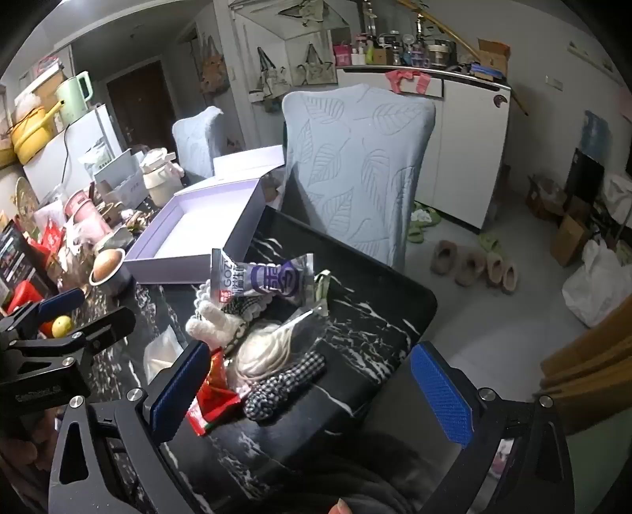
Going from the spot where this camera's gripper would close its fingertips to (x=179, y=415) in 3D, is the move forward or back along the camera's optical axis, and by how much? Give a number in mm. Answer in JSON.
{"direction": "back", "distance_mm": 60}

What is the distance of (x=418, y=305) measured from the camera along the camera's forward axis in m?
0.280

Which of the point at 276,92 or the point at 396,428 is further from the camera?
the point at 276,92

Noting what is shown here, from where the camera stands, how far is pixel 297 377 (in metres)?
0.218

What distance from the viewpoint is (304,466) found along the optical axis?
0.592 ft

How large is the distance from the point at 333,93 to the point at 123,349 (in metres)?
0.757

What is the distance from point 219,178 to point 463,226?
5.199 ft

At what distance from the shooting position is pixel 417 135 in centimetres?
41.2

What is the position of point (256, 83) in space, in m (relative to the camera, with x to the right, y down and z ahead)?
(-0.480, -1.619, 1.623)

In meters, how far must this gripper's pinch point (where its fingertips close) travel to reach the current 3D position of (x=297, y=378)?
0.112

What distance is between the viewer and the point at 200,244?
422 millimetres

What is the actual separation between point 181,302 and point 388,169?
495 mm

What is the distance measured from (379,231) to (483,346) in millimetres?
853

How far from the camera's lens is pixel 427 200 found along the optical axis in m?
1.519

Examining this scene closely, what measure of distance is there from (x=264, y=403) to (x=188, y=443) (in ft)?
0.367

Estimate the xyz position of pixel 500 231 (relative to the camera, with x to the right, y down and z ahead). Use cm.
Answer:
(135.8, -27.7, 134.9)

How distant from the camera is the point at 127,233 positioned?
457 mm

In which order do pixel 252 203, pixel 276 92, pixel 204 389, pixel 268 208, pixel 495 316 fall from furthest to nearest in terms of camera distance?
pixel 276 92
pixel 495 316
pixel 268 208
pixel 252 203
pixel 204 389

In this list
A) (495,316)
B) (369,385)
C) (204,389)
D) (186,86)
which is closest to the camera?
(204,389)

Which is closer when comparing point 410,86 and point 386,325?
point 386,325

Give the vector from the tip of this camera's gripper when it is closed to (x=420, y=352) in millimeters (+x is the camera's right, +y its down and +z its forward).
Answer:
(49, 1, -30)

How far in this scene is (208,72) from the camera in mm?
1585

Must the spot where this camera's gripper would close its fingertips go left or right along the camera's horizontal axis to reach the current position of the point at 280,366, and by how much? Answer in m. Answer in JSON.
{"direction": "left", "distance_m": 0.031}

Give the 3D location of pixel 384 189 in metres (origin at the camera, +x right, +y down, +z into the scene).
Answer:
(0.170, -0.187, 0.526)

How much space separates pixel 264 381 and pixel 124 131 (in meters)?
4.099

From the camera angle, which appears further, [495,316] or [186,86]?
[186,86]

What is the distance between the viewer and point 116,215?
0.550 meters
